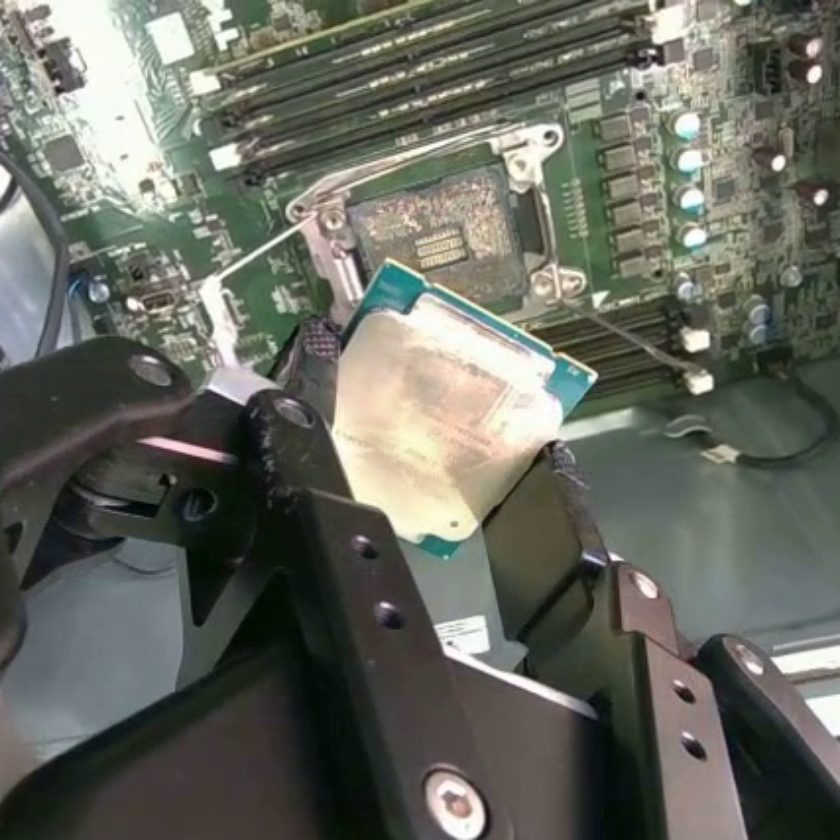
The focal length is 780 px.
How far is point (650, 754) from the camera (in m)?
0.080
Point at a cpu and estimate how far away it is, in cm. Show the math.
Position in the image: (441, 423)
Edges: (339, 366), (527, 469)
Size in the image = √((527 − 339)² + (469 − 366)²) = 214 px
Actual size ≈ 4.1 cm
Distance = focal length × actual size / size in the image = 780 × 4.1 / 214 = 14.9 cm
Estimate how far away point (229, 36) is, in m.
0.257
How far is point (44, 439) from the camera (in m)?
0.082
